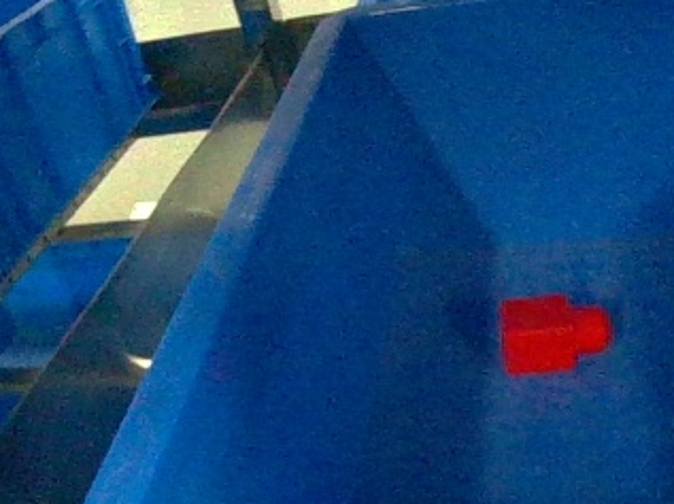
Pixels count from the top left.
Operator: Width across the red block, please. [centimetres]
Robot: I'd put it at 4 centimeters.
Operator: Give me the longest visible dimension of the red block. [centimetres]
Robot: 6 centimeters or so.
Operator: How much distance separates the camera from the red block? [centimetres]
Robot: Somewhere near 46 centimeters.
